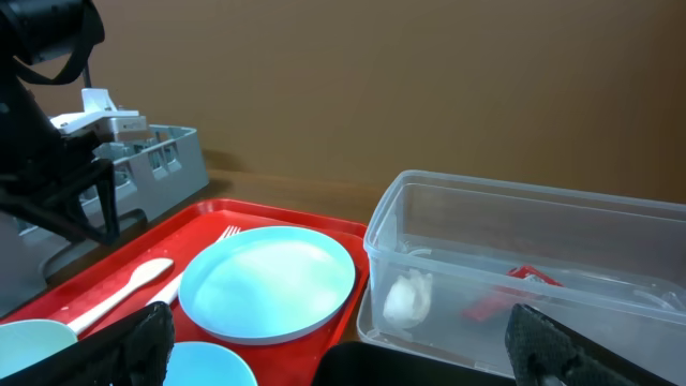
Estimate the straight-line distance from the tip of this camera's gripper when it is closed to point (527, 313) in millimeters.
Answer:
48

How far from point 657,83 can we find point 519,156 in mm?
187

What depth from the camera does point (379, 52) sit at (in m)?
0.541

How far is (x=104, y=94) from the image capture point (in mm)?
323

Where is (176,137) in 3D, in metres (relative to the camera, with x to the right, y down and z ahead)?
(-0.291, -0.096, 0.616)

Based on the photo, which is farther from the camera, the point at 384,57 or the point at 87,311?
the point at 384,57

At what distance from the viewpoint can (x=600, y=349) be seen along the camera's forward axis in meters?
0.068

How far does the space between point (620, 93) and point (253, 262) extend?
0.540m

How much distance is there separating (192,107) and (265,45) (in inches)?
8.04

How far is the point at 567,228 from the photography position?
378 millimetres

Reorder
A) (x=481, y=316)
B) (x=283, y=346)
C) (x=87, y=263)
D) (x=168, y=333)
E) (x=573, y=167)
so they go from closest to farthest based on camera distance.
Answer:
(x=168, y=333)
(x=481, y=316)
(x=283, y=346)
(x=87, y=263)
(x=573, y=167)

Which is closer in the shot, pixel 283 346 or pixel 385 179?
pixel 283 346

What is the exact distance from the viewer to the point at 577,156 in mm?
523

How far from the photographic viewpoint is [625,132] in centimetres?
49.1

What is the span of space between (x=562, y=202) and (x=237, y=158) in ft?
1.831

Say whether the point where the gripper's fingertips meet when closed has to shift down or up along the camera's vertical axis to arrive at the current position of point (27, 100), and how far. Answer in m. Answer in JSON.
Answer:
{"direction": "up", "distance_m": 0.101}

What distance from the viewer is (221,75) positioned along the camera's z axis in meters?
0.634

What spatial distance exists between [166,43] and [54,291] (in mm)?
472

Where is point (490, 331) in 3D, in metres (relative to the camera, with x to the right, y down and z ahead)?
(0.114, 0.106, 0.262)

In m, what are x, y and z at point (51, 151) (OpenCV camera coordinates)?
(-0.214, -0.030, 0.255)

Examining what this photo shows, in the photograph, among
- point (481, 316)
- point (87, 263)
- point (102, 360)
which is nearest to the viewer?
point (102, 360)

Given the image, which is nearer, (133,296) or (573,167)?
(133,296)

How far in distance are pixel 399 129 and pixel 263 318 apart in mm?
378

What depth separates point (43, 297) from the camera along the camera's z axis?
1.135 feet

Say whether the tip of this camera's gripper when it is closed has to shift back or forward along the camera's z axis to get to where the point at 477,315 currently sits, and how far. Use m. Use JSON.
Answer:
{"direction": "forward", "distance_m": 0.164}

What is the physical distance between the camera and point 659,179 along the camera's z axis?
0.505 metres

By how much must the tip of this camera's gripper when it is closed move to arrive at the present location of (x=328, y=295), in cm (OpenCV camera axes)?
(-1.2, 7.3, 26.8)
